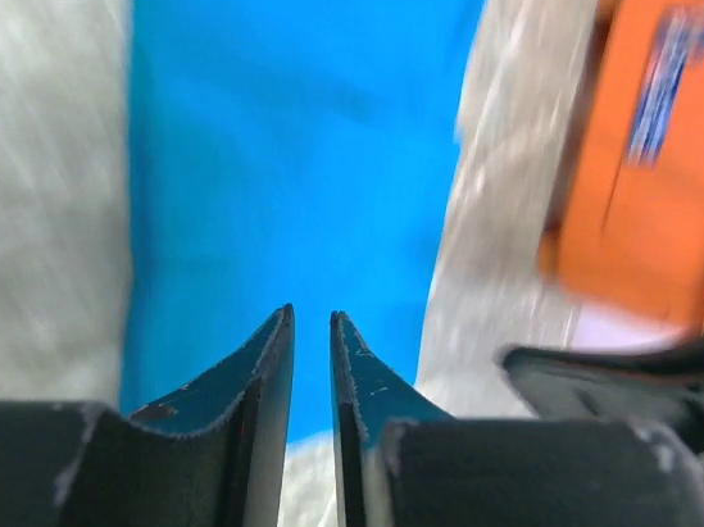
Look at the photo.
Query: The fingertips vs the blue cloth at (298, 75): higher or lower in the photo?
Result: lower
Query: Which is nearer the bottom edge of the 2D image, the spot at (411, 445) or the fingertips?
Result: the spot at (411, 445)
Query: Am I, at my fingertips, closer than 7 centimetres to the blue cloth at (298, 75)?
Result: no
